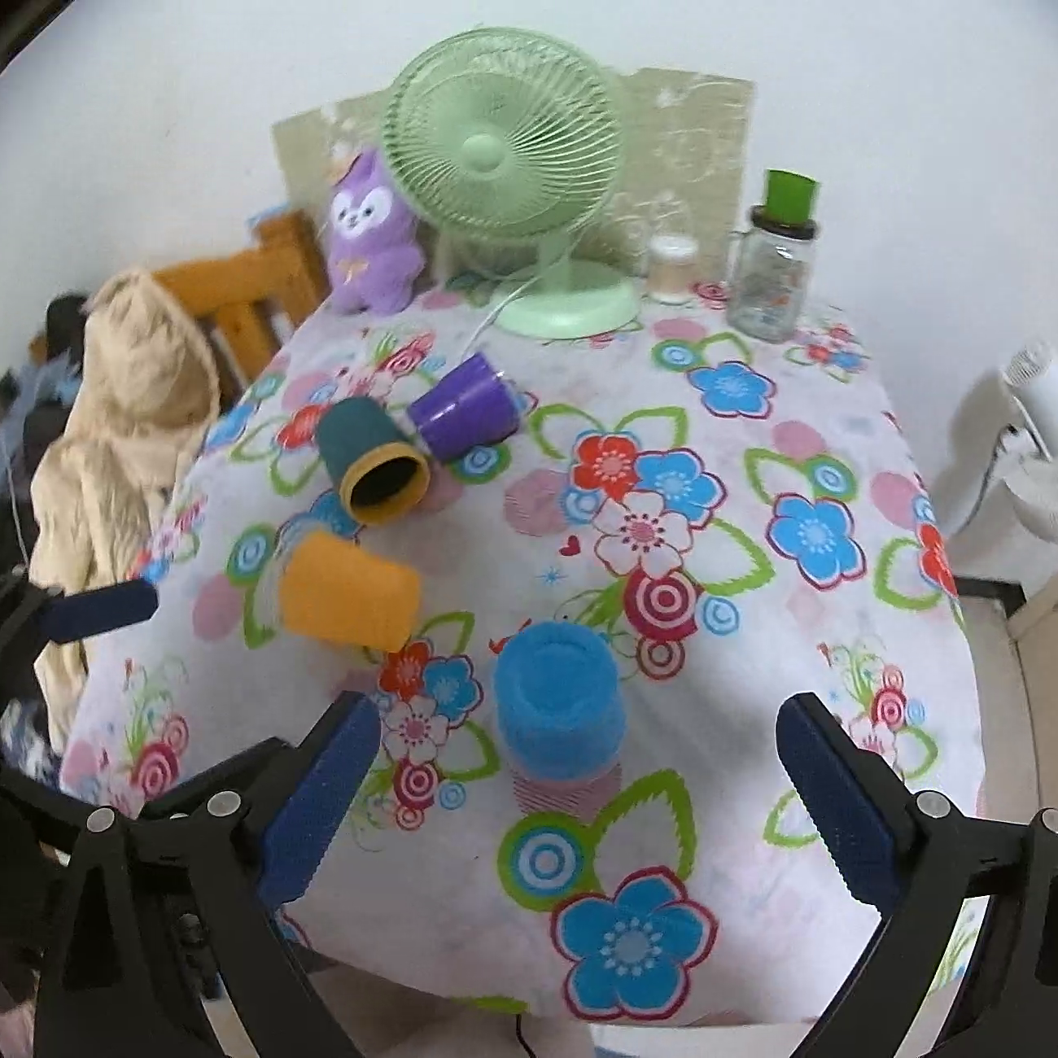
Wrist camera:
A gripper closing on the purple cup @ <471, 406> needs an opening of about 3 inches.
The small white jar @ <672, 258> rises 3 inches from the table.
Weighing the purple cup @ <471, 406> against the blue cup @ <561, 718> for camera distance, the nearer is the blue cup.
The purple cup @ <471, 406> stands 3 inches high.
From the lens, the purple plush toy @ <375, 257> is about 19 inches away.
